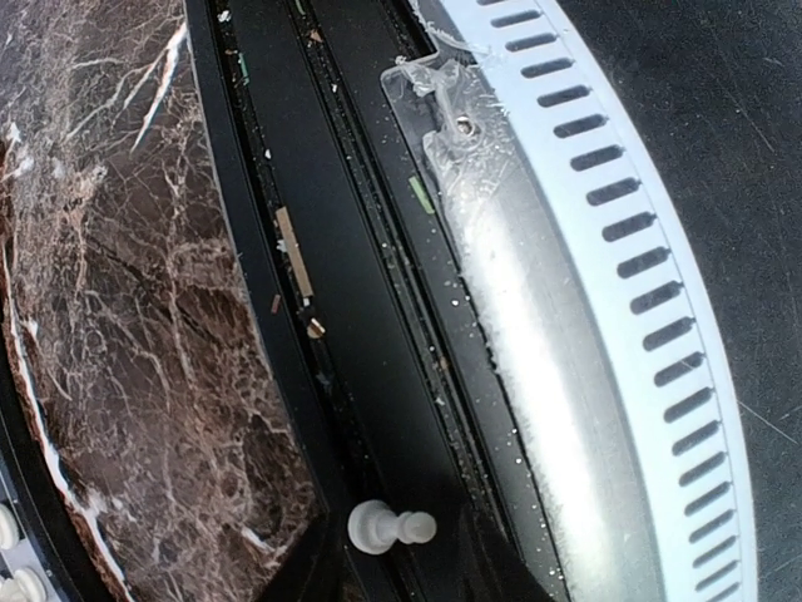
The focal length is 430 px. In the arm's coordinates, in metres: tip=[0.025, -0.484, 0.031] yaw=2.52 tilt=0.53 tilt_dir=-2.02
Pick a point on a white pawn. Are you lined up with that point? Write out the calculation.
White pawn: at (377, 527)
Spot straight below the gripper: (404, 516)
Gap right in the picture ~ -0.008 m
Gap up in the picture ~ -0.004 m
Picture right, in the arm's axes = (cos(yaw), sin(yaw)) = (cos(2.52), sin(2.52)) = (-0.813, 0.582)
Picture up, in the arm's axes = (-sin(yaw), cos(yaw)) = (-0.582, -0.813)
Move = gap right * picture right + gap up * picture up = -0.008 * (-0.813, 0.582) + (-0.004) * (-0.582, -0.813) = (0.009, -0.001) m
Target = tip + move = (0.025, -0.484) + (0.009, -0.001) = (0.034, -0.485) m
Length of the move = sqrt(0.009**2 + (-0.001)**2) = 0.009 m
Lined up (within 0.02 m)? 0.009 < 0.02, so yes
